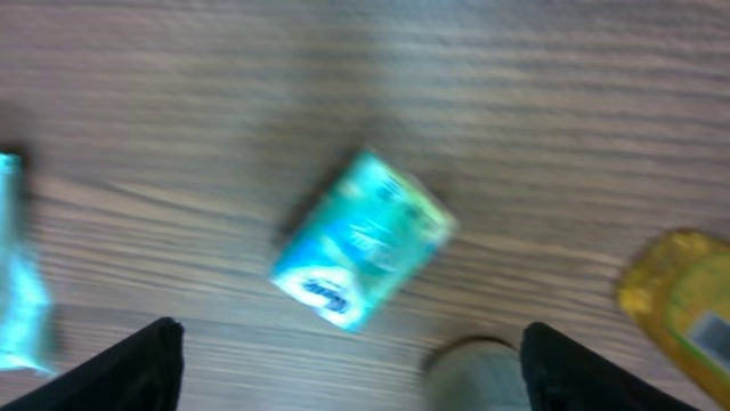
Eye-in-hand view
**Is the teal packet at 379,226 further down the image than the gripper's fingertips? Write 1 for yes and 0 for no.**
0

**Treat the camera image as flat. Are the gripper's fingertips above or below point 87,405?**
above

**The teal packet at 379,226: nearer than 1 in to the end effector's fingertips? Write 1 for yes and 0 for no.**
0

